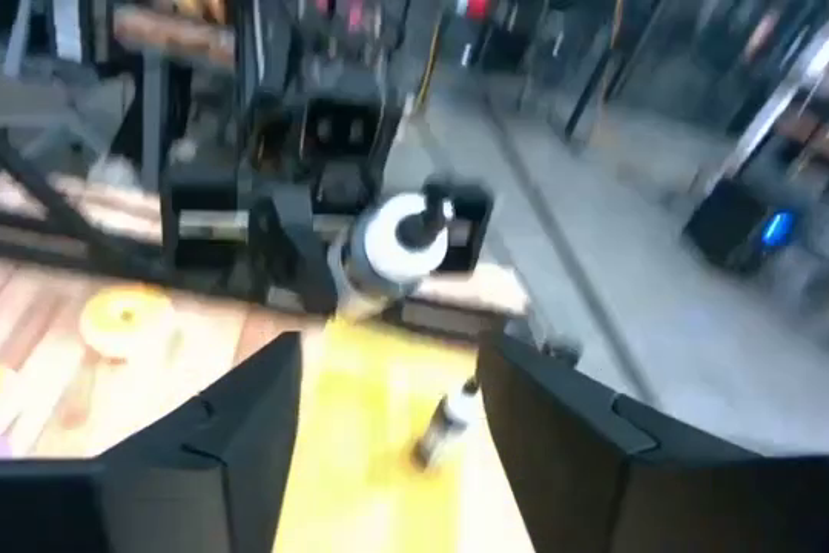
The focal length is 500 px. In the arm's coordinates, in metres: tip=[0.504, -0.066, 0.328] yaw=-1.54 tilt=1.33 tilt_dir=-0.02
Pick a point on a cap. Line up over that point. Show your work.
Cap: pixel (393, 238)
Going straight down, the gripper lands: below the picture
Error right in the picture ≈ 0.005 m
Error up in the picture ≈ 0.071 m
Picture right, in the arm's axes = (cos(yaw), sin(yaw)) = (cos(-1.54), sin(-1.54)) = (0.031, -1.000)
Picture up, in the arm's axes = (-sin(yaw), cos(yaw)) = (1.000, 0.031)
Move = error right × picture right + error up × picture up = 0.005 × (0.031, -1.000) + 0.071 × (1.000, 0.031) = (0.071, -0.003) m
New position = tip + move = (0.504, -0.066) + (0.071, -0.003) = (0.575, -0.069) m
Distance to move = √(0.071² + (-0.003)²) = 0.071 m
Lined up already (within 0.02 m)? 0.071 ≥ 0.02, so no
